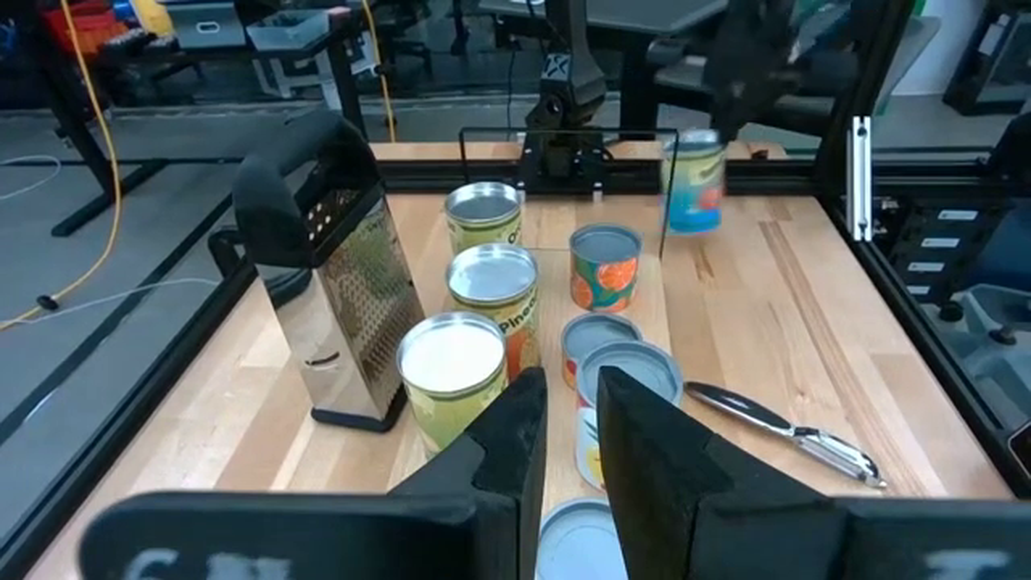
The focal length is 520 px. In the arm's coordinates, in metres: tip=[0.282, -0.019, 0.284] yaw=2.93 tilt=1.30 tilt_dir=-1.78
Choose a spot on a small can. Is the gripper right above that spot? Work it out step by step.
Small can: pixel (480, 203)
Where the gripper would land: below the image
Offset right in the image ≈ -0.046 m
Offset up in the image ≈ 0.345 m
Image right, in the arm's axes = (cos(yaw), sin(yaw)) = (cos(2.93), sin(2.93)) = (-0.978, 0.210)
Image up, in the arm's axes = (-sin(yaw), cos(yaw)) = (-0.210, -0.978)
Move = offset right × image right + offset up × image up = -0.046 × (-0.978, 0.210) + 0.345 × (-0.210, -0.978) = (-0.027, -0.347) m
New position = tip + move = (0.282, -0.019) + (-0.027, -0.347) = (0.255, -0.366) m
Length of the move = √((-0.027)² + (-0.347)²) = 0.348 m
Lined up (within 0.02 m)? 0.348 ≥ 0.02, so no
